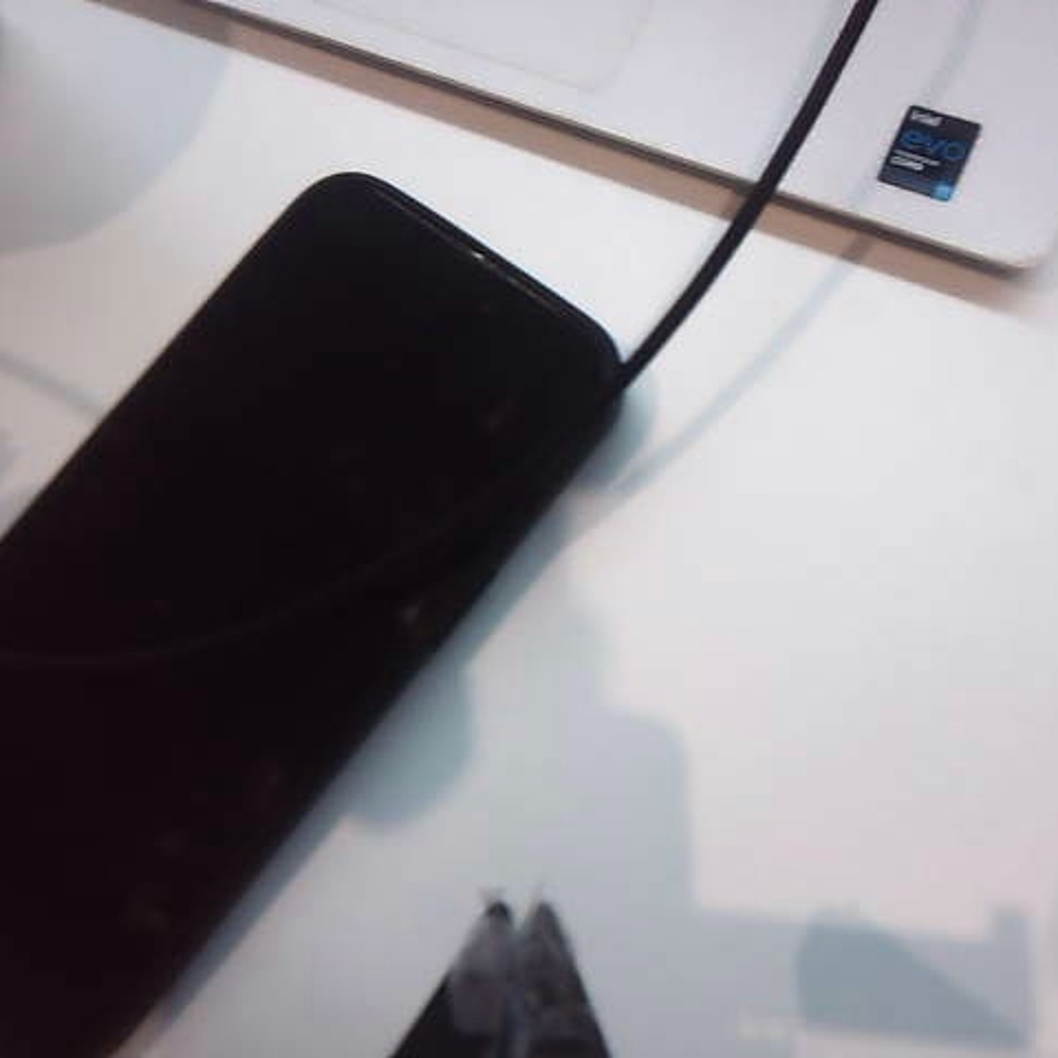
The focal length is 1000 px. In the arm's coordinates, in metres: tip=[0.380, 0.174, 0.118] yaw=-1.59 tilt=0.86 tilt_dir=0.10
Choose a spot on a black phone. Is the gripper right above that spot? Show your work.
Black phone: pixel (371, 373)
Where the gripper would land: (628, 883)
Offset right in the image: about -0.048 m
Offset up in the image: about 0.090 m
Image right, in the arm's axes = (cos(yaw), sin(yaw)) = (cos(-1.59), sin(-1.59)) = (-0.019, -1.000)
Image up, in the arm's axes = (-sin(yaw), cos(yaw)) = (1.000, -0.019)
Move = offset right * image right + offset up * image up = -0.048 * (-0.019, -1.000) + 0.090 * (1.000, -0.019) = (0.091, 0.046) m
New position = tip + move = (0.380, 0.174) + (0.091, 0.046) = (0.471, 0.220) m
Length of the move = sqrt(0.091^2 + 0.046^2) = 0.102 m
Lined up (within 0.02 m)? 0.102 >= 0.02, so no
